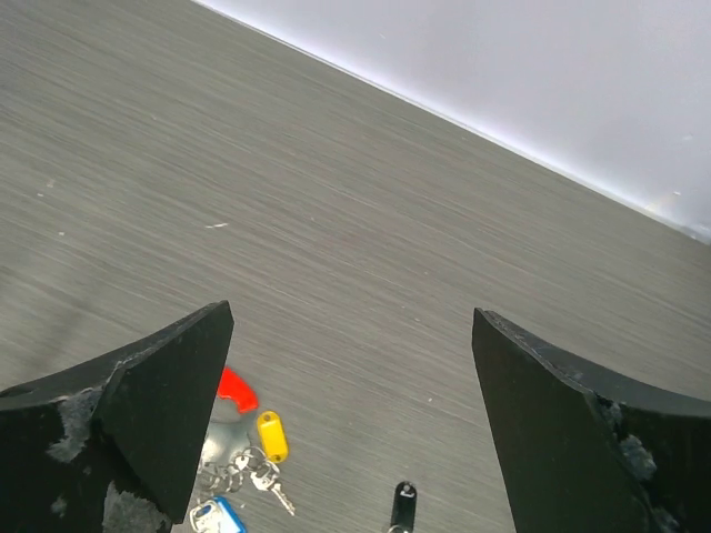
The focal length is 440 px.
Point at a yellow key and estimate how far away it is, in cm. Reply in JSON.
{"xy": [270, 435], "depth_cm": 41.4}
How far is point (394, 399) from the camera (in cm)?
46.0
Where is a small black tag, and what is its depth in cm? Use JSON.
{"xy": [402, 505], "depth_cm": 41.5}
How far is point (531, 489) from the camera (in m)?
0.101
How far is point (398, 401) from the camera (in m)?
0.460
